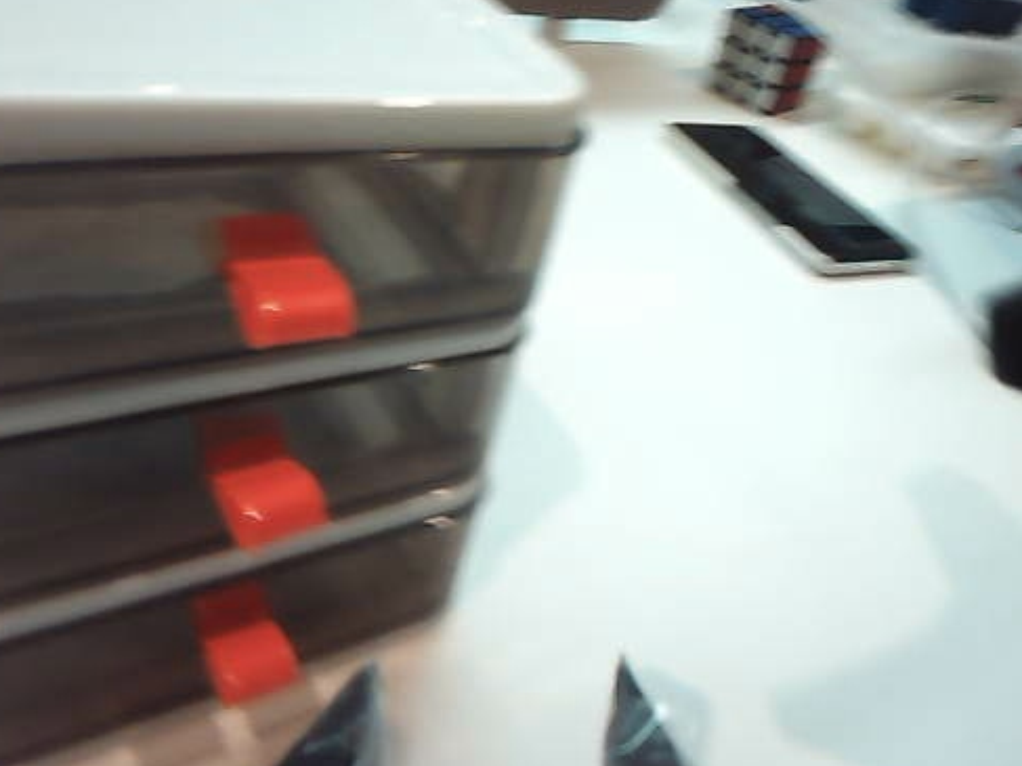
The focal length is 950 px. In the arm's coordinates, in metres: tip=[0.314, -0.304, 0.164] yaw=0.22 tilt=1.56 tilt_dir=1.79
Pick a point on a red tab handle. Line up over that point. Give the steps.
Red tab handle: pixel (265, 496)
Going straight down, the gripper lands: below the image
Gap right in the image ≈ -0.045 m
Gap up in the image ≈ 0.080 m
Image right, in the arm's axes = (cos(yaw), sin(yaw)) = (cos(0.22), sin(0.22)) = (0.976, 0.218)
Image up, in the arm's axes = (-sin(yaw), cos(yaw)) = (-0.218, 0.976)
Move = gap right * image right + gap up * image up = -0.045 * (0.976, 0.218) + 0.080 * (-0.218, 0.976) = (-0.061, 0.068) m
Goal = tip + move = (0.314, -0.304) + (-0.061, 0.068) = (0.253, -0.236) m
Distance to move = sqrt((-0.061)^2 + 0.068^2) = 0.091 m
Lined up already (within 0.02 m)? 0.091 >= 0.02, so no
